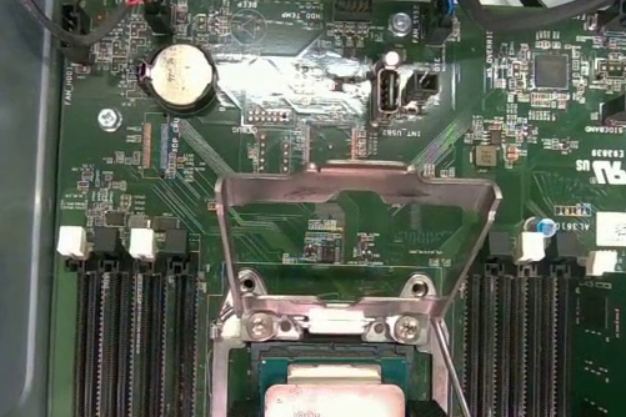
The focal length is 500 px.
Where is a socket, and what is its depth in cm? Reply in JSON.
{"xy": [330, 351], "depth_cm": 15.7}
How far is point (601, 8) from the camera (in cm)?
16.4
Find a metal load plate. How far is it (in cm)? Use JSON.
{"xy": [284, 182], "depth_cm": 16.2}
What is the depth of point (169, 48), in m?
0.16
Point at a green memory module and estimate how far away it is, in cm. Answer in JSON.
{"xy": [601, 375], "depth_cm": 14.3}
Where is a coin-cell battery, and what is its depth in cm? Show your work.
Location: (180, 76)
Edge pixels: (148, 96), (214, 63)
Apparent size = √((214 - 148)² + (96 - 63)²) = 74 px
True size ≈ 2.4 cm
Distance from the camera = focal length · true size / apparent size = 500 · 2.4 / 74 = 16.2 cm
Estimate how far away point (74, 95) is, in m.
0.16
